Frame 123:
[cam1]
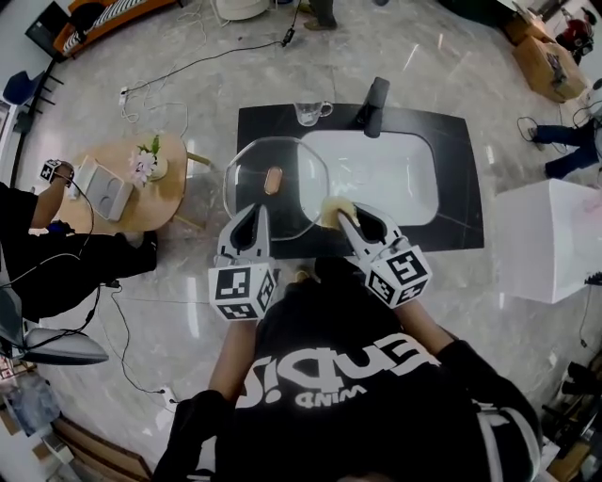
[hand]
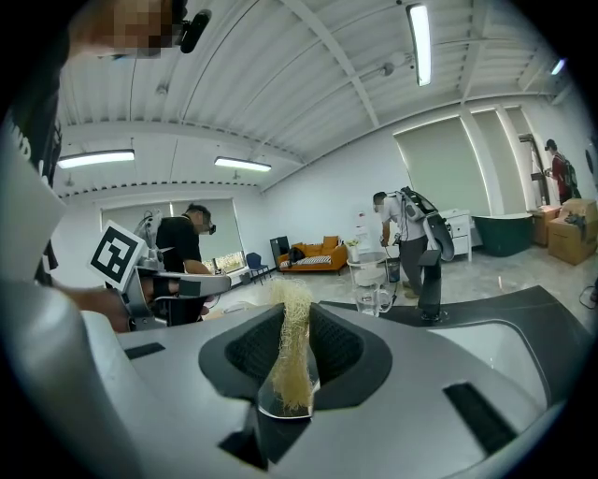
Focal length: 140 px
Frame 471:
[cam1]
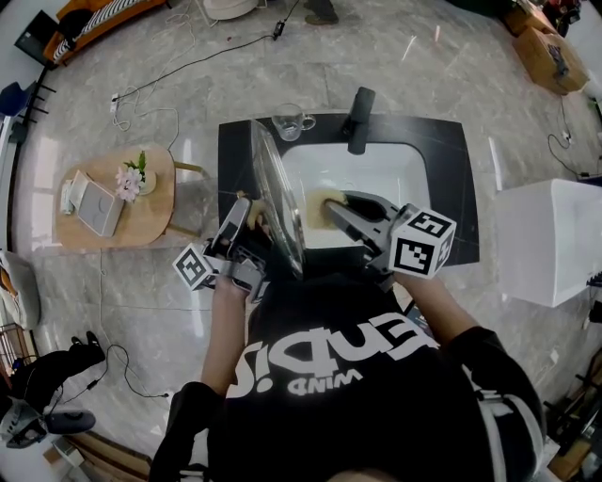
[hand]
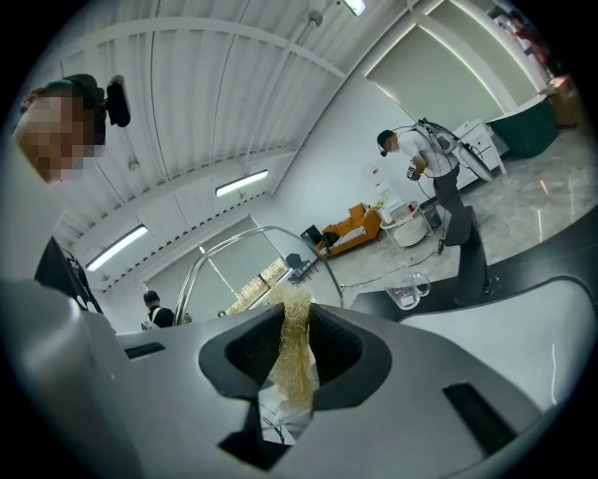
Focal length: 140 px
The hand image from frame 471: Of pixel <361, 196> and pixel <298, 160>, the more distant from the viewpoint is pixel <298, 160>.
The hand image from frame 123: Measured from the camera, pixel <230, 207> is 3.81m away.
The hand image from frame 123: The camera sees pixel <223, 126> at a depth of 1.65m.
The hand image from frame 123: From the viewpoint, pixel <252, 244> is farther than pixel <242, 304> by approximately 2.87m.
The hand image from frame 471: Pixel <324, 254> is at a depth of 3.52m.
